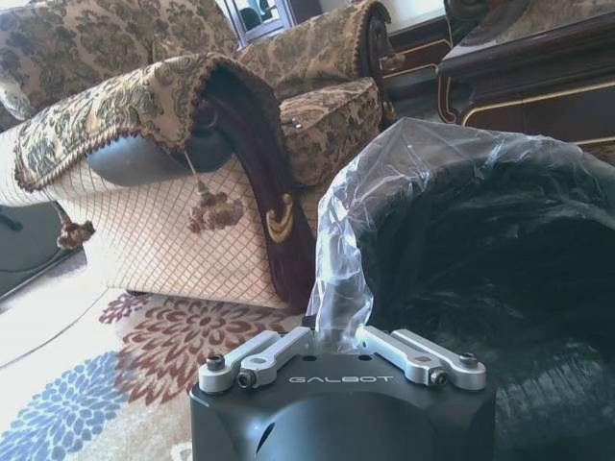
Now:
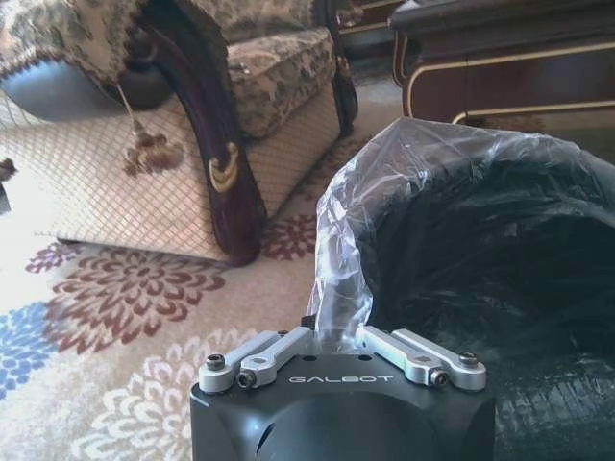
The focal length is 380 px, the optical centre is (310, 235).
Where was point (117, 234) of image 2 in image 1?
[181, 285]
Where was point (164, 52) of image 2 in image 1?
[224, 117]
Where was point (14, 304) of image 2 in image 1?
[89, 354]
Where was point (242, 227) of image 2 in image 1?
[299, 274]
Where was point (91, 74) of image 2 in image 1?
[162, 144]
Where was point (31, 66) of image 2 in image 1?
[111, 142]
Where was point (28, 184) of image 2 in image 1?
[103, 242]
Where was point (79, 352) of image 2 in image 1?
[147, 403]
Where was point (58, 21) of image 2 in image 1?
[135, 102]
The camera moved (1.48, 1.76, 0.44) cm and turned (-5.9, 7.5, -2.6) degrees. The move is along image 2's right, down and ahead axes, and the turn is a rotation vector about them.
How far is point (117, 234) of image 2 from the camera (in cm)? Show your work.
Same point in image 1: (181, 285)
Lens distortion: small
Corrected for the turn = (181, 285) rotated by (5.9, -7.5, 2.6) degrees = (122, 240)
Disparity in y = 240 - 234 = 6 px, too small to triangulate
Estimated depth ≈ 108.0 cm
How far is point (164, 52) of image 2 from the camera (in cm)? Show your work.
Same point in image 1: (224, 117)
Lens distortion: small
Corrected for the turn = (224, 117) rotated by (5.9, -7.5, 2.6) degrees = (172, 61)
Disparity in y = 61 - 52 = 9 px, too small to triangulate
Estimated depth ≈ 70.1 cm
